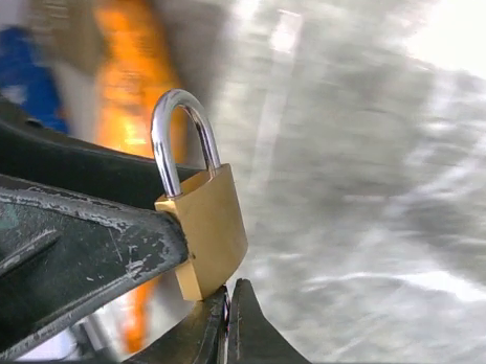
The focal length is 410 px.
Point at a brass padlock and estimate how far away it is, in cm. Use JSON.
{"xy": [203, 202], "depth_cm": 12.1}
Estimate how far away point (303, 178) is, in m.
0.21
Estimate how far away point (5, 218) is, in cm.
11.6
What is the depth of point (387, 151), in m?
0.17
